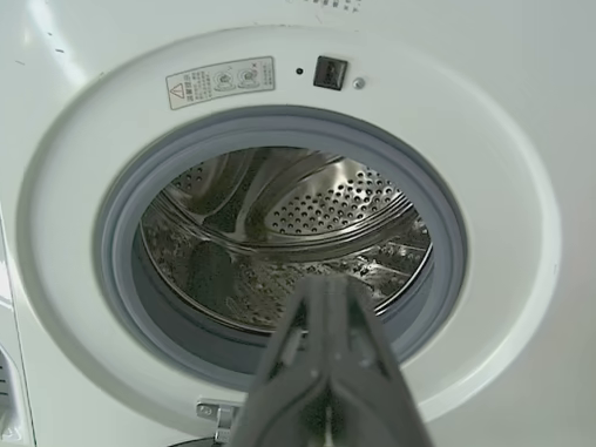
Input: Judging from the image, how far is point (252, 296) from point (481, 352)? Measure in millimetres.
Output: 318 mm
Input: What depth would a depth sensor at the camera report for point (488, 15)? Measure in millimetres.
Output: 392 mm
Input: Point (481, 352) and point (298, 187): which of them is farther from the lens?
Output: point (298, 187)
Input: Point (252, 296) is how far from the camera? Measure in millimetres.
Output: 791 mm
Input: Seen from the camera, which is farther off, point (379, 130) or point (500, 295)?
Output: point (500, 295)
